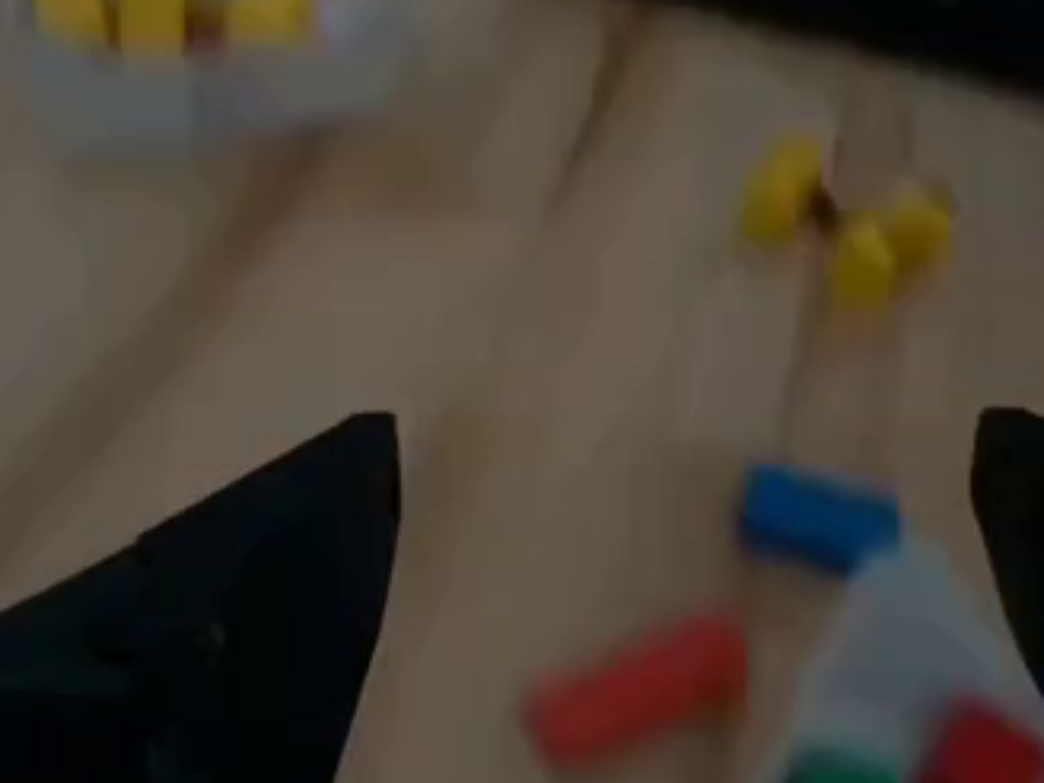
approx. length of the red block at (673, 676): 7.7 cm
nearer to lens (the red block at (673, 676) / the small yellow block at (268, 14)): the red block
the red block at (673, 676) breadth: 2.8 cm
